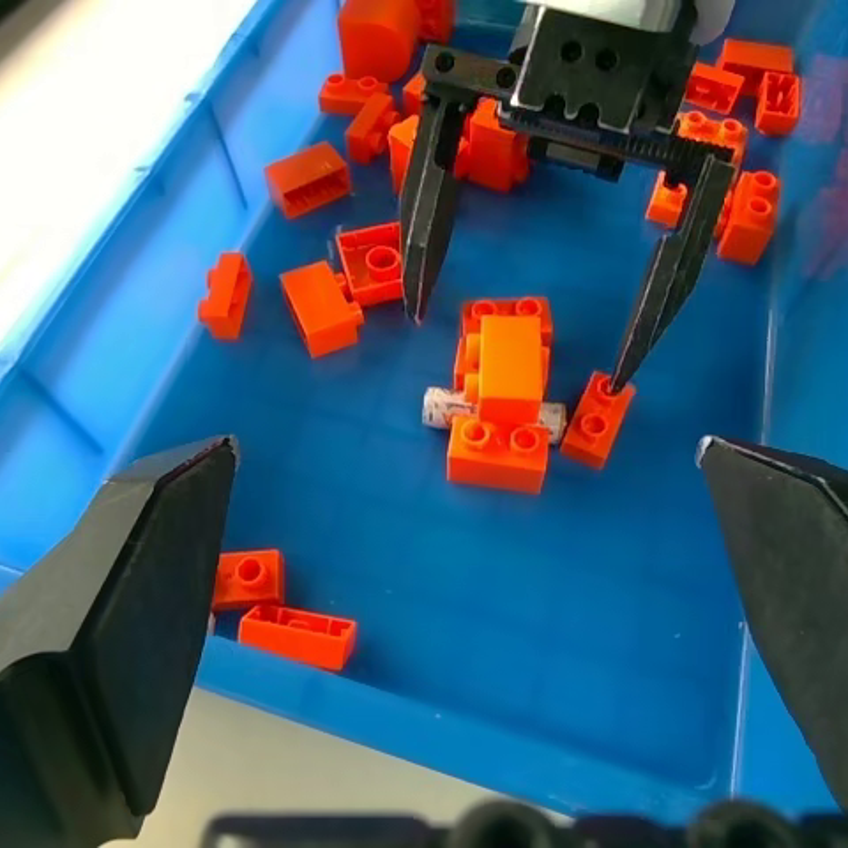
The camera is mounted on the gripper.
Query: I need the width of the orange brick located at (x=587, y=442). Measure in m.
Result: It's about 0.015 m across.
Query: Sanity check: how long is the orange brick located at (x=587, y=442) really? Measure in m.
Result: Roughly 0.025 m.
